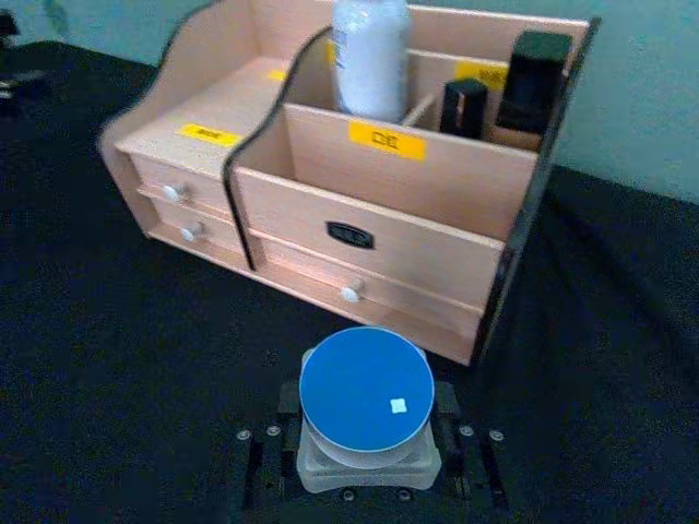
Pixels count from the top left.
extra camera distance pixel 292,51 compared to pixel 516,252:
19.0 cm.
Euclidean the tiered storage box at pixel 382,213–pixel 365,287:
6.9 cm.
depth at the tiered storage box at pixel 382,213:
21.8 cm.
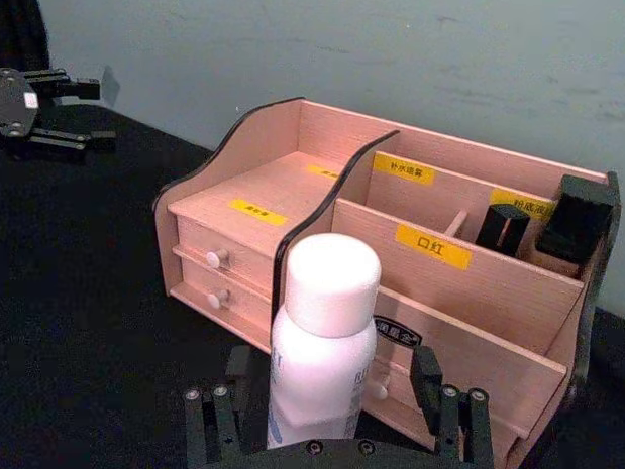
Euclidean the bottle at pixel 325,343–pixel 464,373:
10.5 cm.
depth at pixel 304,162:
39.6 cm.
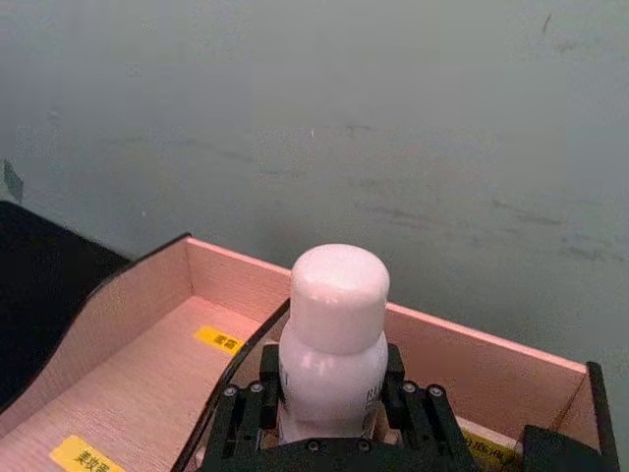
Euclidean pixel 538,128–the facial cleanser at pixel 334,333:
18.0 cm.
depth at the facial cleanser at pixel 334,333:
12.4 cm.
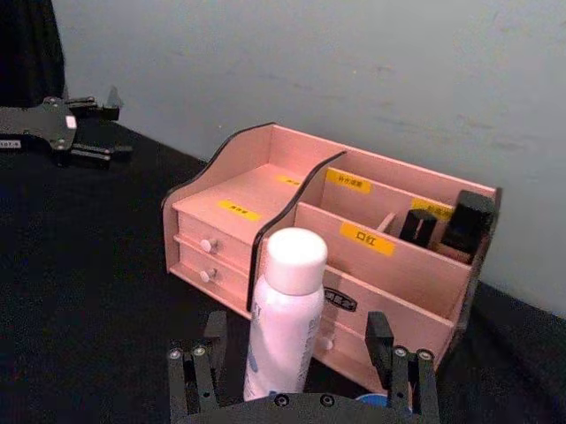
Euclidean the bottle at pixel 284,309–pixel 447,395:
19.0 cm.
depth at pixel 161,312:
33.1 cm.
